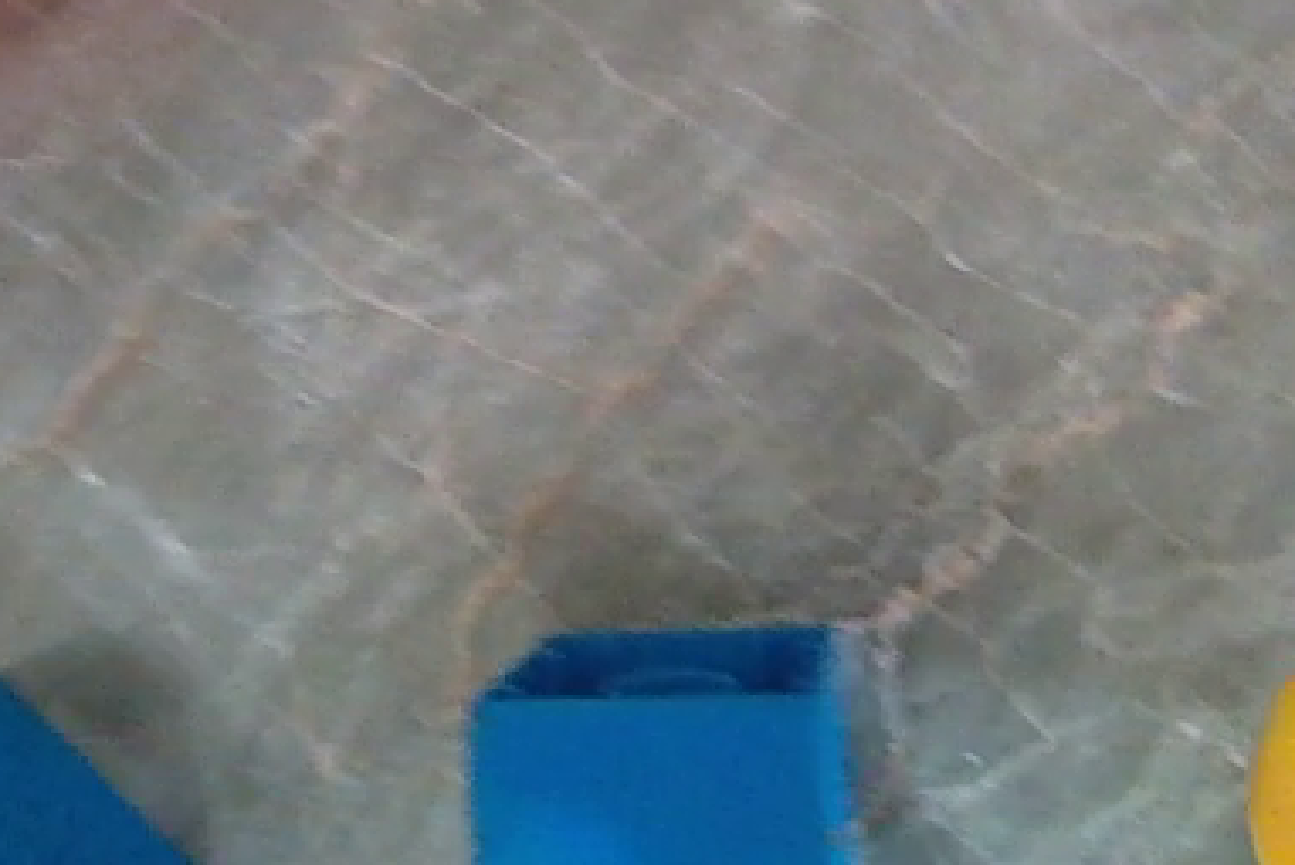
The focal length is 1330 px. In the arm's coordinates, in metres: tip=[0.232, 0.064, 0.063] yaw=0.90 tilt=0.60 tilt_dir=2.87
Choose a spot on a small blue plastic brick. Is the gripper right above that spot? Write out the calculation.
Small blue plastic brick: pixel (666, 812)
Where the gripper would land: (666, 670)
Error right in the image ≈ 0.001 m
Error up in the image ≈ -0.011 m
Image right, in the arm's axes = (cos(yaw), sin(yaw)) = (cos(0.90), sin(0.90)) = (0.622, 0.783)
Image up, in the arm's axes = (-sin(yaw), cos(yaw)) = (-0.783, 0.622)
Move = error right * image right + error up * image up = 0.001 * (0.622, 0.783) + (-0.011) * (-0.783, 0.622) = (0.009, -0.006) m
Goal = tip + move = (0.232, 0.064) + (0.009, -0.006) = (0.241, 0.058) m
Length of the move = sqrt(0.009^2 + (-0.006)^2) = 0.011 m
Lined up (within 0.02 m)? 0.011 < 0.02, so yes
